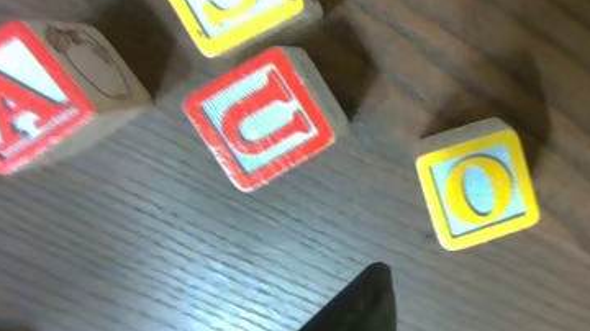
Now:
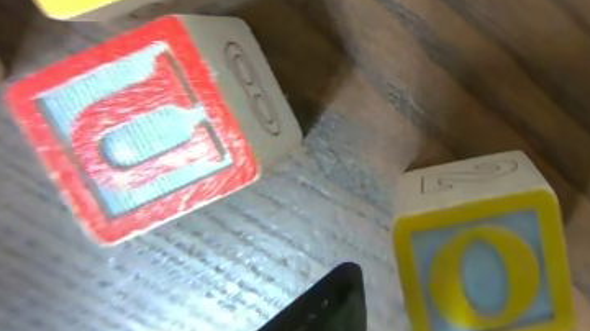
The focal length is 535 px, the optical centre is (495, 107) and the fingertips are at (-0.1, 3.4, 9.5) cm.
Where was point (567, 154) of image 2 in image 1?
[530, 118]
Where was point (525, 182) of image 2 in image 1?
[496, 128]
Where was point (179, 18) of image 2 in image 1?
[279, 48]
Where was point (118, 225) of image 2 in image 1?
[250, 178]
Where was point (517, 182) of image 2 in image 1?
[491, 129]
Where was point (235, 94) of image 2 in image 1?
[313, 92]
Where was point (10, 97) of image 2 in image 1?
[183, 106]
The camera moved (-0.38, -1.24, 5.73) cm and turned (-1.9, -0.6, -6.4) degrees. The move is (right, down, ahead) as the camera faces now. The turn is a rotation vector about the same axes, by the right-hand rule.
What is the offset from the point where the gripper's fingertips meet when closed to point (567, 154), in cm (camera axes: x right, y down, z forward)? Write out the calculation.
Match in image 1: (530, 118)
Lens distortion: small
Corrected for the turn = (530, 118) rotated by (1.9, 0.6, 6.4) degrees = (535, 104)
Parallax in y = 104 - 154 = -50 px
Pixels from centre = 104 - 107 = -3 px
Depth = (focal length * move down - pixels from centre * move ahead) / parallax = (535 * (-1.24) - (-3) * 5.73) / (-50) = (-663.4 - (-17.19)) / (-50) = -646.21 / (-50) = 12.9 cm
Right of the camera = (x - centre x) * depth / focal length = (567 - 495) * 12.9 / 535 = 1.7 cm
Down from the camera = (y - centre y) * depth / focal length = (154 - 107) * 12.9 / 535 = 1.1 cm
From the fingertips = (right, down, depth) - fingertips = (1.7, 1.1, 12.9) - (-0.1, 3.4, 9.5) = (1.8, -2.3, 3.4) cm
Would closing now pinch that exact spot? no
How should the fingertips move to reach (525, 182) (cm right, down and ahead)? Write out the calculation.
Match in image 1: (496, 128)
Lens distortion: small
Corrected for the turn = (496, 128) rotated by (1.9, 0.6, 6.4) degrees = (500, 111)
Parallax in y = 111 - 182 = -71 px
Pixels from centre = 111 - 107 = 4 px
Depth = (focal length * move down - pixels from centre * move ahead) / parallax = (535 * (-1.24) - 4 * 5.73) / (-71) = (-663.4 - 22.92) / (-71) = -686.32 / (-71) = 9.7 cm
Right of the camera = (x - centre x) * depth / focal length = (525 - 495) * 9.7 / 535 = 0.5 cm
Down from the camera = (y - centre y) * depth / focal length = (182 - 107) * 9.7 / 535 = 1.4 cm
From the fingertips = (right, down, depth) - fingertips = (0.5, 1.4, 9.7) - (-0.1, 3.4, 9.5) = (0.6, -2.0, 0.2) cm
Would closing now pinch that exact spot? maybe
